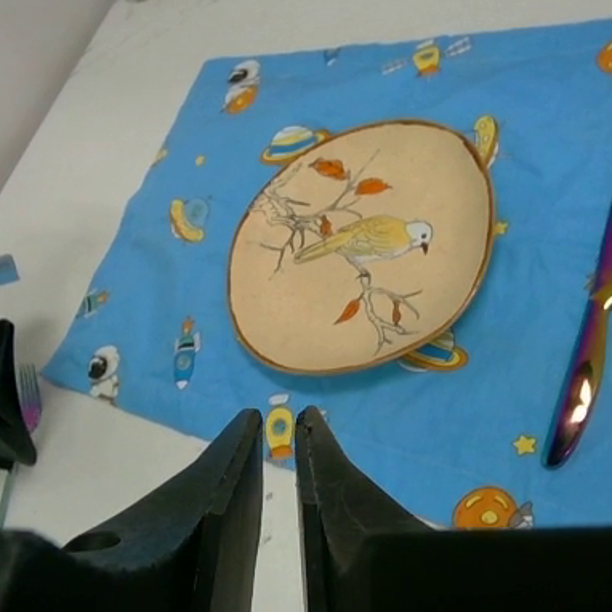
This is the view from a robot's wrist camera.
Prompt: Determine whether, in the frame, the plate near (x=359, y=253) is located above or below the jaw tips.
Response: above

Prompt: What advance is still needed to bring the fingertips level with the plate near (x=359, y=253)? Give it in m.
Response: 0.244 m

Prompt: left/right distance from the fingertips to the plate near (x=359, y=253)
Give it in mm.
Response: 47 mm right

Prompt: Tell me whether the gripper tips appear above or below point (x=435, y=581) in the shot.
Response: above

